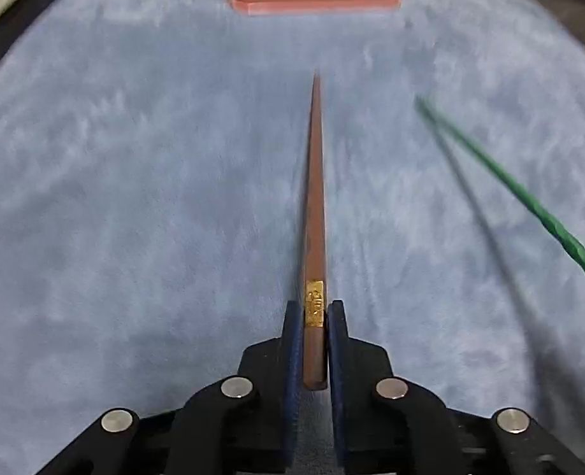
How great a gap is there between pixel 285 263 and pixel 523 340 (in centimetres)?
14.0

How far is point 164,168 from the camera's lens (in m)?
0.22

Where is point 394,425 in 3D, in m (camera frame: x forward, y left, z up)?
(0.074, -0.021, -0.040)

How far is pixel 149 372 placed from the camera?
0.17 m

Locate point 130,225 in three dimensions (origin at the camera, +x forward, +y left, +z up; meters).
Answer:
(0.202, 0.089, 0.006)

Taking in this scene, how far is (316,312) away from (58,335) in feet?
0.44

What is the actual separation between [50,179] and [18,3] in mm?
332

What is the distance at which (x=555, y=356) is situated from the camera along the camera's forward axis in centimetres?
18.2

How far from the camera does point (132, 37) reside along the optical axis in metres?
0.29

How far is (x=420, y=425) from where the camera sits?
0.226 ft

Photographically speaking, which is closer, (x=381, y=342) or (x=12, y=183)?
(x=381, y=342)

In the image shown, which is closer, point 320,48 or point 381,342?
point 381,342

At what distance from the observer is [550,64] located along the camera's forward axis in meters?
0.34

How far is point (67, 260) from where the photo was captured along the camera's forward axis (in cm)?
18.7

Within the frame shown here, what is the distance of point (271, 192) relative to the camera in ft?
0.72

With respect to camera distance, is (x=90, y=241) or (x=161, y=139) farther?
(x=161, y=139)

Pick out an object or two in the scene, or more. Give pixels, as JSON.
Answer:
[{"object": "brown chopstick", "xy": [315, 204]}]

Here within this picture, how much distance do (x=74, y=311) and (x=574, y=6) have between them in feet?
3.46
